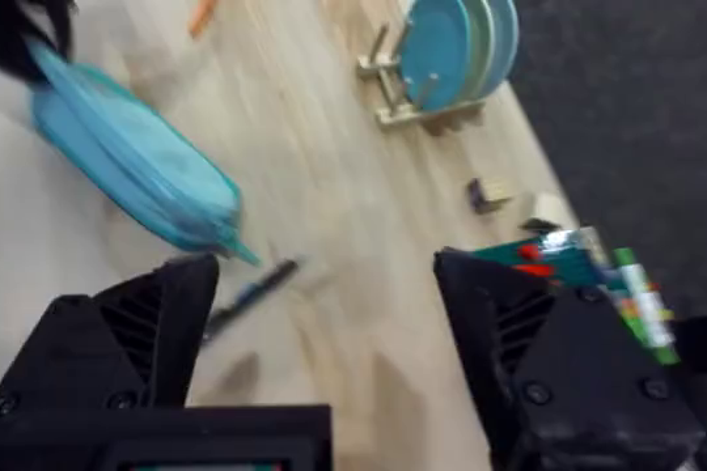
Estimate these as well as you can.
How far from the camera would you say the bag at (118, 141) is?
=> 14.4in
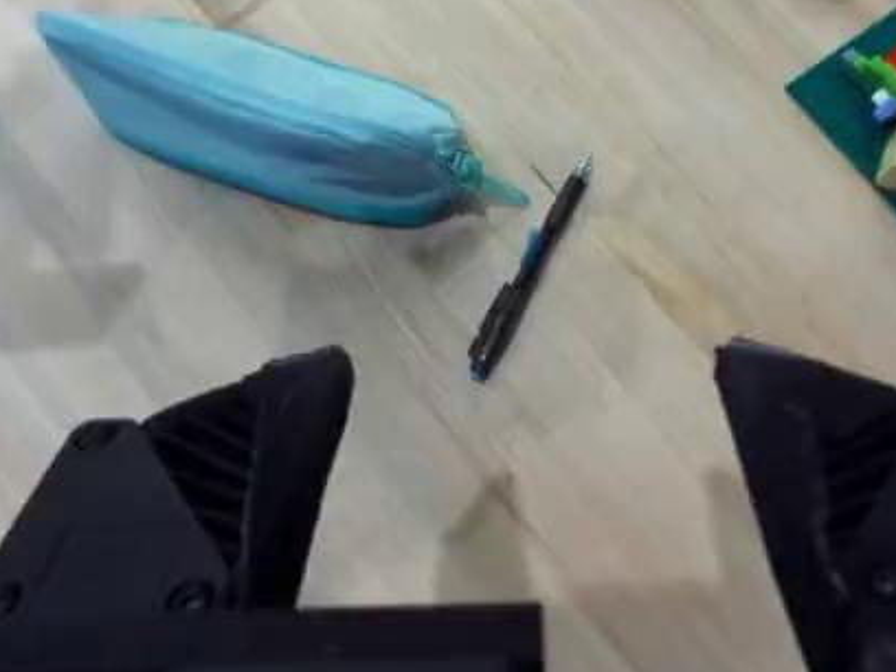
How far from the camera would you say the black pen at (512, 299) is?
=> 17.5in
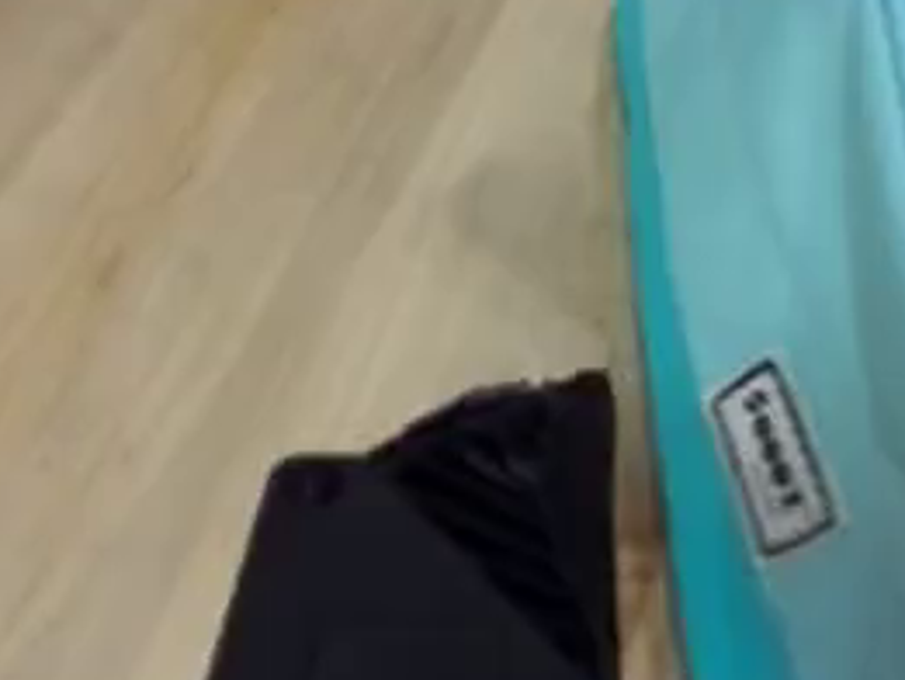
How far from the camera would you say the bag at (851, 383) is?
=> 8.1in
